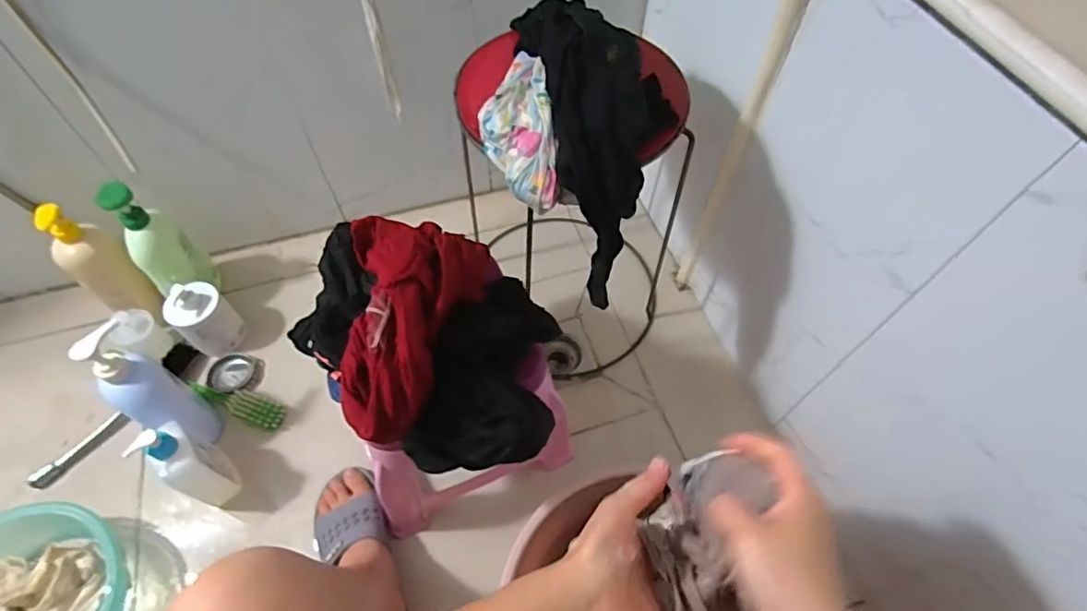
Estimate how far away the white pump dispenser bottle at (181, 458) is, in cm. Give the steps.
Opposite edges: (139, 434), (238, 493)
True size ≈ 16.2 cm
Size in pixels = √((238 − 139)² + (493 − 434)²) = 115 px
Focal length ≈ 550 px
Distance from the camera = focal length × true size ÷ size in pixels = 550 × 16.2 ÷ 115 = 77.5 cm
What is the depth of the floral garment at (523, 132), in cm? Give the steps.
Opposite edges: (517, 55), (541, 213)
True size ≈ 17.7 cm
Size in pixels = √((541 − 517)² + (213 − 55)²) = 160 px
Distance from the camera = focal length × true size ÷ size in pixels = 550 × 17.7 ÷ 160 = 60.8 cm
